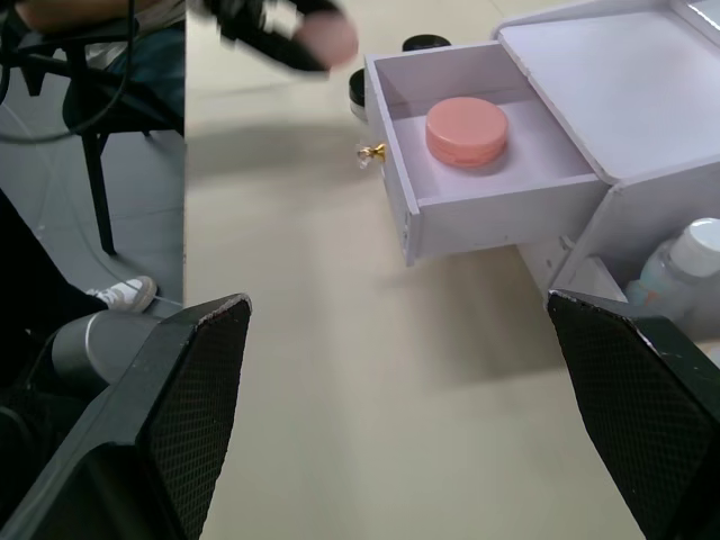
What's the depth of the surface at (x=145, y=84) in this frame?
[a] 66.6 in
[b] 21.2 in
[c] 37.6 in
c

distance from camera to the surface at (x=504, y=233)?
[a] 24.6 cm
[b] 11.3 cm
a

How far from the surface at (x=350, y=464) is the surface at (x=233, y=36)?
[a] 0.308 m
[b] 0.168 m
a

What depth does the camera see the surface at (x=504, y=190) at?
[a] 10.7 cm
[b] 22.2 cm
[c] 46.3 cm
b

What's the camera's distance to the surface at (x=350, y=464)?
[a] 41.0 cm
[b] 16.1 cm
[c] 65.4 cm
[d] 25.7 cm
d

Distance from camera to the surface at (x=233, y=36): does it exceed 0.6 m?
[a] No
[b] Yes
a

